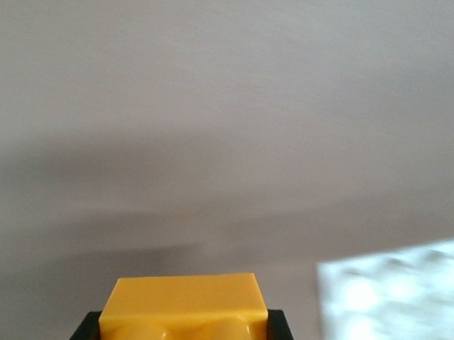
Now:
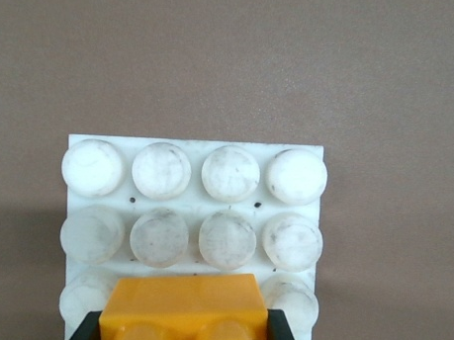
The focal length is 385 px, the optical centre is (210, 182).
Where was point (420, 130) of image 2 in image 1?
out of view
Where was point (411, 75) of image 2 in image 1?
out of view
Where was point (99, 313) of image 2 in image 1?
on the gripper
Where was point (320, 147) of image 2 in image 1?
out of view
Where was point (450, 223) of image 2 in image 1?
out of view
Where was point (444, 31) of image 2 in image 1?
out of view
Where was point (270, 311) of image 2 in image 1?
on the gripper
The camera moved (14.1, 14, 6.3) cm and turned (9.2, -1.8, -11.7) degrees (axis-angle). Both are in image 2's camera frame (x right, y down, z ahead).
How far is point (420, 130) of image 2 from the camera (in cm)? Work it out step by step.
Same point in image 1: out of view, so can't triangulate
Estimated depth: about 19.4 cm
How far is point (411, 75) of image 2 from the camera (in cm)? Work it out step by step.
Same point in image 1: out of view, so can't triangulate
Estimated depth: about 19.2 cm
